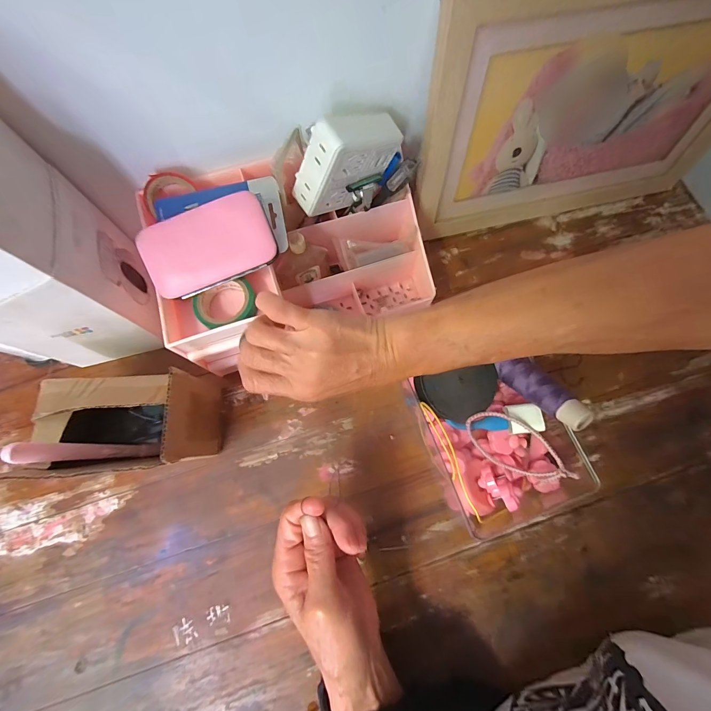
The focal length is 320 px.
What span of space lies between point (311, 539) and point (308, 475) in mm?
110

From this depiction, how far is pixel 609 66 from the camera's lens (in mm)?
300

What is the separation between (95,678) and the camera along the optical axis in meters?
0.30

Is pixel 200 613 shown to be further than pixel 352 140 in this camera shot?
Yes

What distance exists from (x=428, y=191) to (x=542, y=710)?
480 mm

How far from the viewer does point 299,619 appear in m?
0.23

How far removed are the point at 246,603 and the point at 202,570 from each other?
2.17 inches

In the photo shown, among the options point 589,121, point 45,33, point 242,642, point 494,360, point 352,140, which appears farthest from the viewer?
point 45,33

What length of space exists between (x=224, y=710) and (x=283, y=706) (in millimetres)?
56

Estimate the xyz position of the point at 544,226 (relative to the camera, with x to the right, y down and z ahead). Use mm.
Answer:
(259, -177, 443)

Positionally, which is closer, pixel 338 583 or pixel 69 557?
pixel 338 583

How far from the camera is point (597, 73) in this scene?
0.30 metres

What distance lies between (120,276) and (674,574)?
647 millimetres

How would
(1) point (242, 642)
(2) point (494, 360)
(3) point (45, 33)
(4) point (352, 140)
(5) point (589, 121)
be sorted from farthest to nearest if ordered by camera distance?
(3) point (45, 33) → (5) point (589, 121) → (1) point (242, 642) → (4) point (352, 140) → (2) point (494, 360)

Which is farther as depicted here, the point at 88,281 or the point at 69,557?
the point at 69,557

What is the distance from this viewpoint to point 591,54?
28.9cm

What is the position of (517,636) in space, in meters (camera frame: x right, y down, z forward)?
(0.164, 0.284, 0.326)

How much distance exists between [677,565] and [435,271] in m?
0.42

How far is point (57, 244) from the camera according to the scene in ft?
0.79

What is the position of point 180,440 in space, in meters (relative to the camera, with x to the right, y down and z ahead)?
(-0.144, 0.070, 0.265)

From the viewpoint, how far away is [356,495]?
0.35 metres

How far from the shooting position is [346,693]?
22.8 centimetres

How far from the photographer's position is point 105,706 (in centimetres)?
29.5
